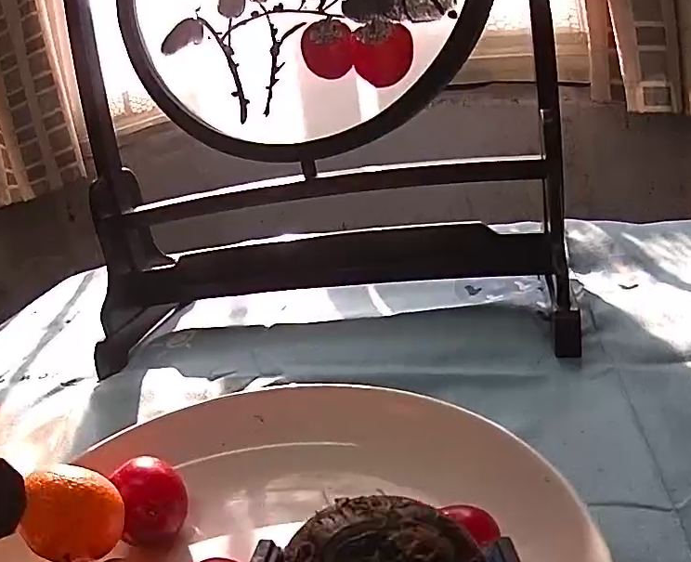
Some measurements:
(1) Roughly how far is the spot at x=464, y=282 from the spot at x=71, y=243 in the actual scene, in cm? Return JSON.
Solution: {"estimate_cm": 106.2}
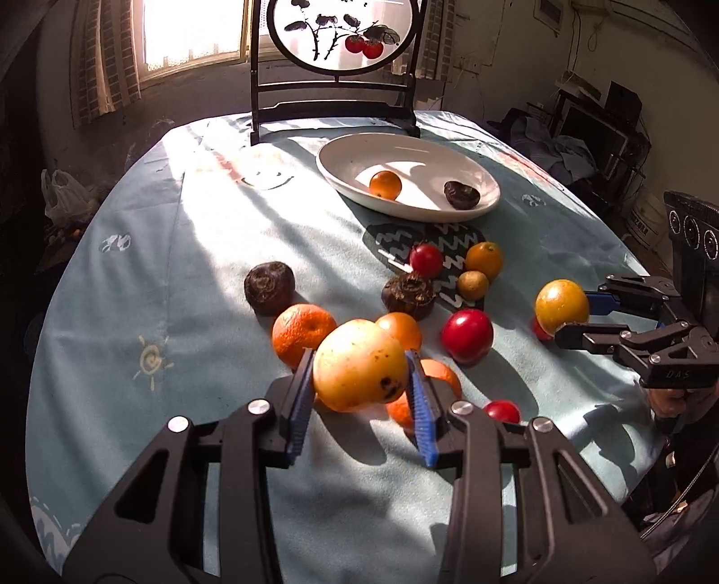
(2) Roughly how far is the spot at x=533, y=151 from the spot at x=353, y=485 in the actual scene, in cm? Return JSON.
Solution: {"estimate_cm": 135.2}
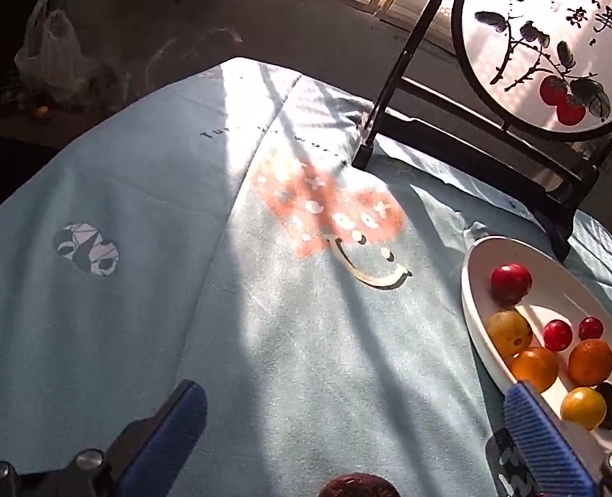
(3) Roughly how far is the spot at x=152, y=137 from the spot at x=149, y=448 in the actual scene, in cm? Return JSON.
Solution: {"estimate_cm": 29.7}
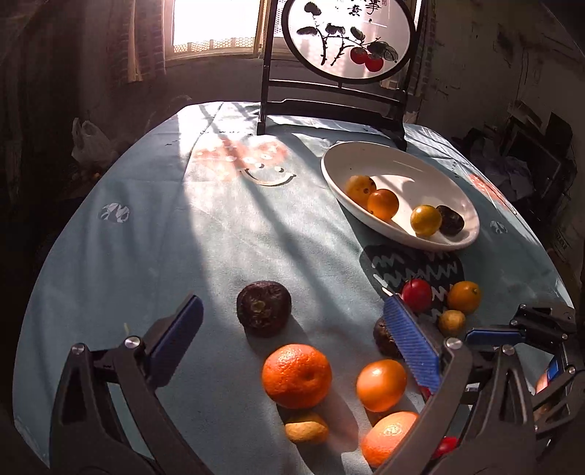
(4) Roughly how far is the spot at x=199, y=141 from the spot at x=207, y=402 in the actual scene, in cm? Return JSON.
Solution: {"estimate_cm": 37.6}
